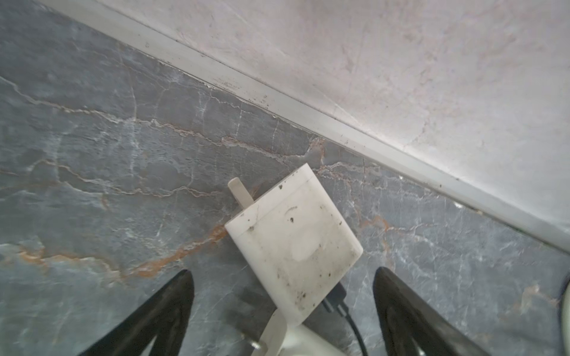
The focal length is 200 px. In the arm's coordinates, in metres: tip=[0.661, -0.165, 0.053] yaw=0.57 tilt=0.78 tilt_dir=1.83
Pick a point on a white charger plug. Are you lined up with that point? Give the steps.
White charger plug: at (296, 244)
Going straight down, the gripper lands at: (283, 283)
Offset right in the image ≈ 0.006 m
Offset up in the image ≈ 0.016 m
Image right, in the arm's axes = (cos(yaw), sin(yaw)) = (cos(0.57), sin(0.57)) = (0.842, 0.540)
Image up, in the arm's axes = (-sin(yaw), cos(yaw)) = (-0.540, 0.842)
Move = offset right × image right + offset up × image up = 0.006 × (0.842, 0.540) + 0.016 × (-0.540, 0.842) = (-0.004, 0.017) m
Target = tip + move = (0.661, -0.165) + (-0.004, 0.017) = (0.657, -0.148) m
Length of the move = √((-0.004)² + 0.017²) = 0.017 m
Lined up (within 0.02 m)? 0.017 < 0.02, so yes
